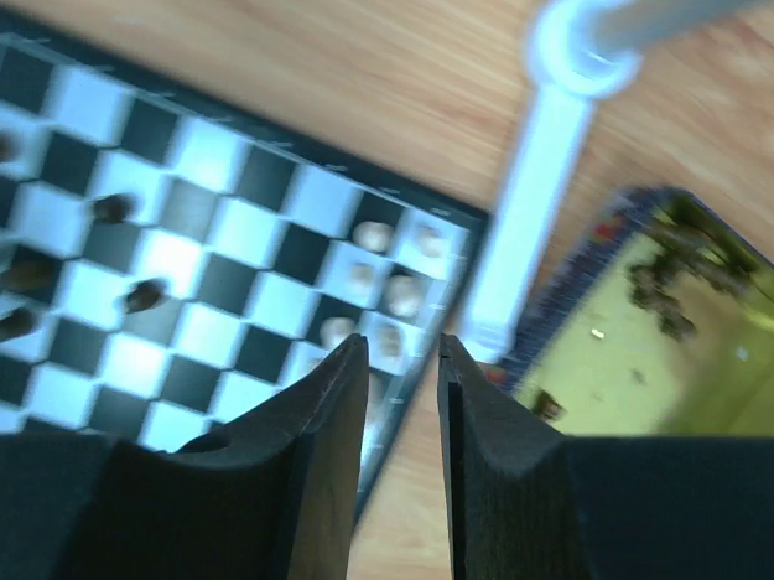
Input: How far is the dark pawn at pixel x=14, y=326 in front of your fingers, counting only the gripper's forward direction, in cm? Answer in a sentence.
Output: Along the tool axis, the dark pawn at pixel x=14, y=326 sits beyond the tool tip by 7.9 centimetres.
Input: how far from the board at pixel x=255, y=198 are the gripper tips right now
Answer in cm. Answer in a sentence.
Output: Distance from the claw tips to the board at pixel x=255, y=198 is estimated at 17.7 centimetres.
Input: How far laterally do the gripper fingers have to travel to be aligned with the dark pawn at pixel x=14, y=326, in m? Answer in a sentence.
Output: The lateral shift required before the jaws line up with the dark pawn at pixel x=14, y=326 is 0.210 metres left.
